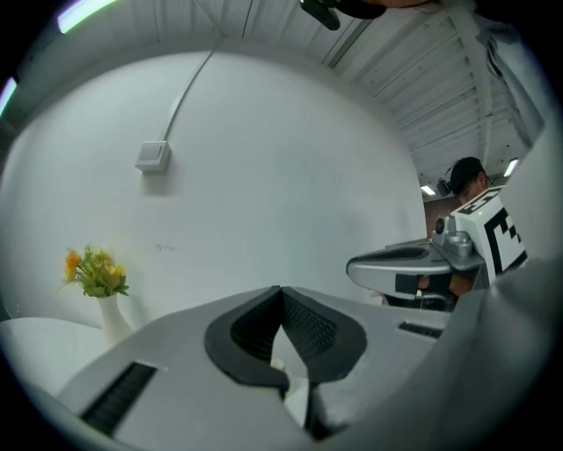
What depth would a depth sensor at the camera report for pixel 207,204 in meters? Just the number.
Answer:
0.353
How distant is pixel 204,239 from pixel 207,204 in meters? Just the number.
Answer:
0.099
What distance separates pixel 204,239 from the camera in meters? Just the number.
Answer:
0.343
Quick check: how far is pixel 309,121 from pixel 235,182 in meters? Just the number.
Answer:
0.460
What depth does the camera see pixel 354,109 at in meters? Just the number.
Answer:
0.688
Pick the nearer of pixel 235,182 and pixel 309,121.
Answer:
pixel 235,182
what's the real distance pixel 354,109 to pixel 296,107
I need it in meters. Just the number.
Answer:
0.541
